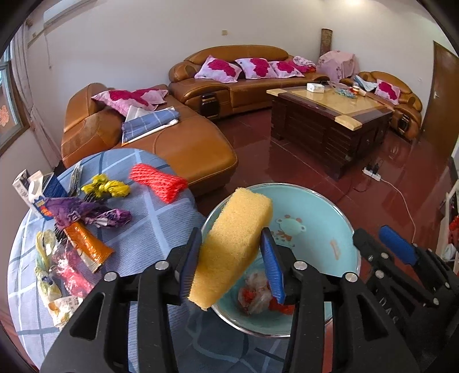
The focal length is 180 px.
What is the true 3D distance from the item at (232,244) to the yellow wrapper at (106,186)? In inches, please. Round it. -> That's roughly 10 inches.
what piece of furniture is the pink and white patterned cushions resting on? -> They're resting on the brown leather sofas.
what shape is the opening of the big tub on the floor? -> The tub's opening is round.
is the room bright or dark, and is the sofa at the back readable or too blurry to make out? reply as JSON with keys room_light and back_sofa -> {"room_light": "bright", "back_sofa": "readable"}
